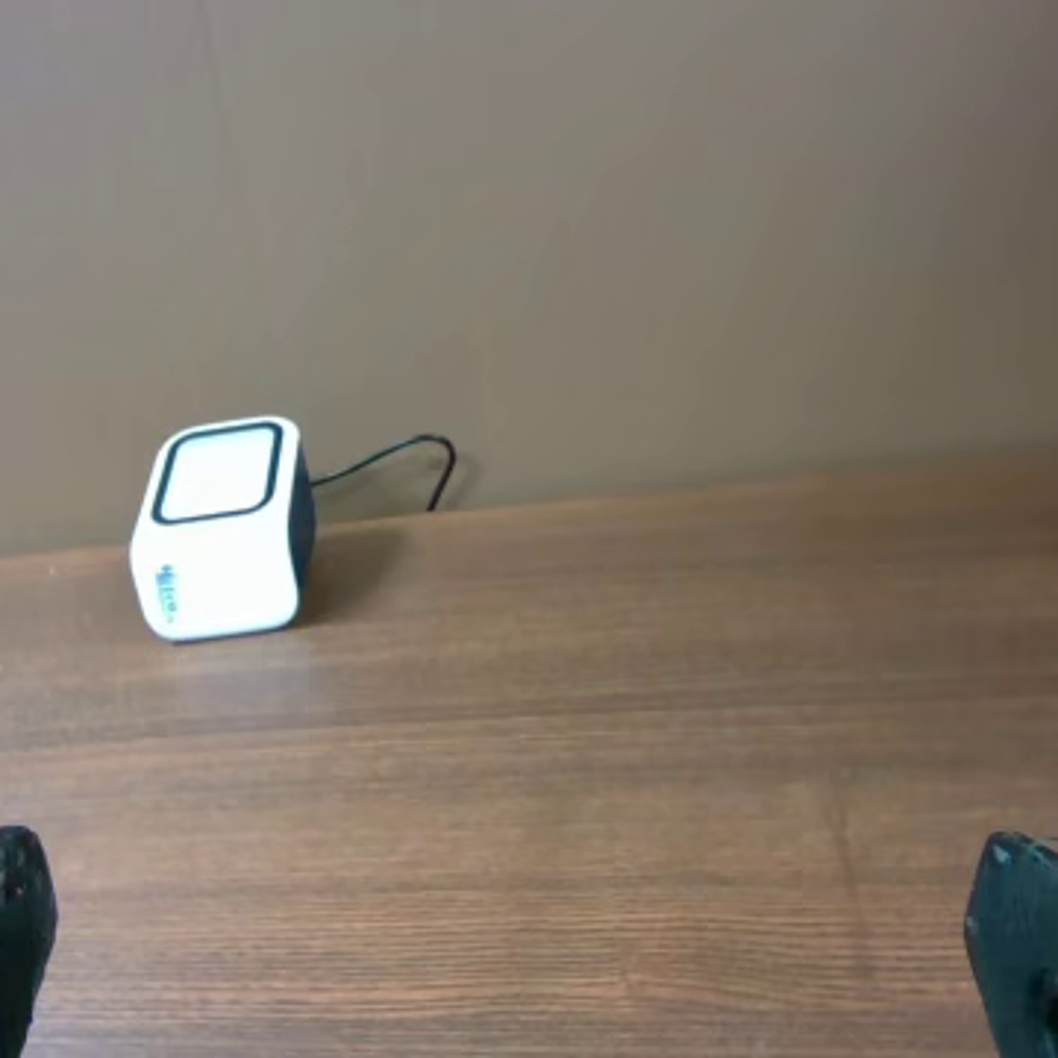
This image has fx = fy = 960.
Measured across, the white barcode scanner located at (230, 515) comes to 9.8 cm.
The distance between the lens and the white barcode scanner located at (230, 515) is 52.3 cm.
